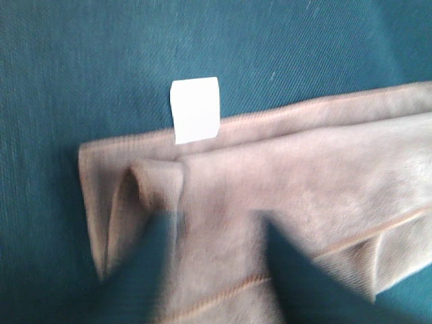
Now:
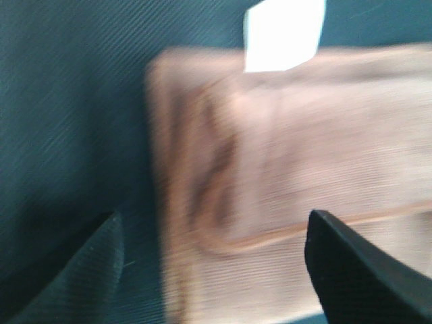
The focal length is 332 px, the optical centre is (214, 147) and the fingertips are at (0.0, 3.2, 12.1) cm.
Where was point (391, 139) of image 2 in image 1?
[303, 187]
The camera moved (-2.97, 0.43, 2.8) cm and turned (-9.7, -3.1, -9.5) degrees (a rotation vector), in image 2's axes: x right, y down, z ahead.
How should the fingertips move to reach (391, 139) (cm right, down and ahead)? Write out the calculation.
Match in image 1: (303, 187)
Lens distortion: small
Corrected for the turn = (303, 187) rotated by (9.7, 3.1, 9.5) degrees = (318, 147)
Parallax in x = 318 − 391 = -73 px
Pixels from centre = 318 − 214 = 104 px
Depth = (focal length × move right − pixels from centre × move ahead) / parallax = (332 × (-2.97) − 104 × 2.8) / (-73) = (-986.04 − 291.2) / (-73) = -1277.24 / (-73) = 17.5 cm
Right of the camera = (x − centre x) × depth / focal length = (391 − 214) × 17.5 / 332 = 9.3 cm
Down from the camera = (y − centre y) × depth / focal length = (139 − 147) × 17.5 / 332 = -0.4 cm
Offset = (right, down, depth) − fingertips = (9.3, -0.4, 17.5) − (0.0, 3.2, 12.1) = (9.3, -3.6, 5.4) cm
Between the fingers? no
